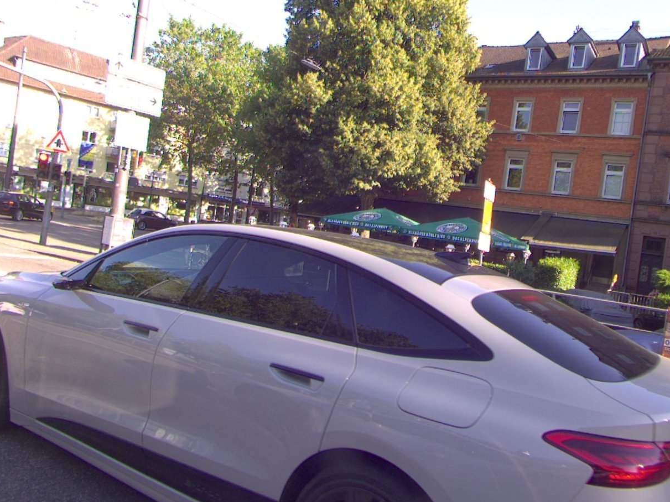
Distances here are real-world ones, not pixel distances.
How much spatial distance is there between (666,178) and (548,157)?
21.0 feet

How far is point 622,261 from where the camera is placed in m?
28.4

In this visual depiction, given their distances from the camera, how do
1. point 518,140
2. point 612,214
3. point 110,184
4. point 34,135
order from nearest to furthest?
1. point 612,214
2. point 518,140
3. point 34,135
4. point 110,184

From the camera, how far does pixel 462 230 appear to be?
68.8ft

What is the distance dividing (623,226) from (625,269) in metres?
2.21

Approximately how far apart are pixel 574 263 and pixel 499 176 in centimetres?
880

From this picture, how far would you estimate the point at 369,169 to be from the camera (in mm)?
25407

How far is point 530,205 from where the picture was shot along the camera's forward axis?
31284 millimetres

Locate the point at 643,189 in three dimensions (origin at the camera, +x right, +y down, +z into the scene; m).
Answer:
(16.51, -3.17, 27.72)

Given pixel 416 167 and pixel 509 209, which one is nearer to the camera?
pixel 416 167

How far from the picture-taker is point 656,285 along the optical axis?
27.5m

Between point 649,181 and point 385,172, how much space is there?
14412 millimetres

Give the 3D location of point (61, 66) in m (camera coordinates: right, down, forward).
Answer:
(-28.94, -19.00, 60.89)

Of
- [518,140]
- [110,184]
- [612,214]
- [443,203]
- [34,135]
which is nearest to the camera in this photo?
[612,214]

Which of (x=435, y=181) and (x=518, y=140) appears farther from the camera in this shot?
(x=518, y=140)

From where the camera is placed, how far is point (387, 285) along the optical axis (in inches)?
85.8

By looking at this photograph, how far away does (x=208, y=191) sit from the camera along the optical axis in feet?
230

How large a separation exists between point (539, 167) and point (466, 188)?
461 cm

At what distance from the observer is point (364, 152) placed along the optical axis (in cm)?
2549

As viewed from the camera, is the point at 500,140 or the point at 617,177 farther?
the point at 500,140

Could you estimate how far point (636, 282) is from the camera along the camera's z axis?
91.4 feet

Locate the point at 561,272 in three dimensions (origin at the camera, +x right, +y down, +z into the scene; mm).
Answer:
(10104, 929, 23472)

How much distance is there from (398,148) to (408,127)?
2083mm
